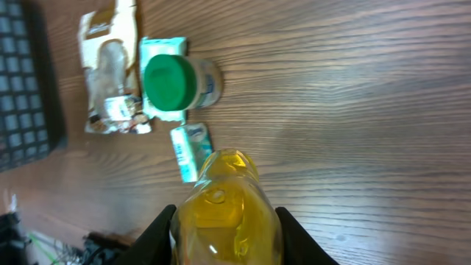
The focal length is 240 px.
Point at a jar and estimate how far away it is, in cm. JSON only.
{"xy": [182, 79], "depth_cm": 25.8}
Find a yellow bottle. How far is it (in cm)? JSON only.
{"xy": [224, 227], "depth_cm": 7.3}
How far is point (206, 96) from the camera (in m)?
0.30
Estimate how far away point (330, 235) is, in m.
0.30
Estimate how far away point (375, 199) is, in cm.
26.4
